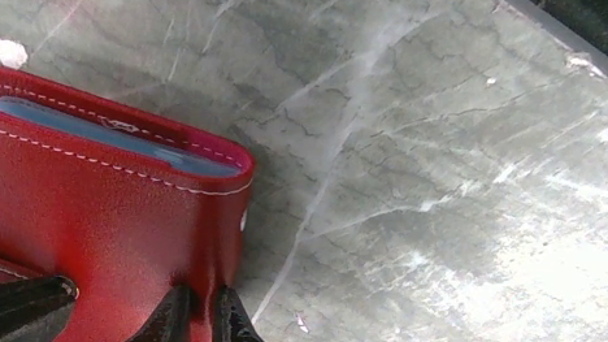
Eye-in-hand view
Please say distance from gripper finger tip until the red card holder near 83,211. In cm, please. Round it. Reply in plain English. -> Distance from the fingertips to the red card holder near 83,211: 4 cm.
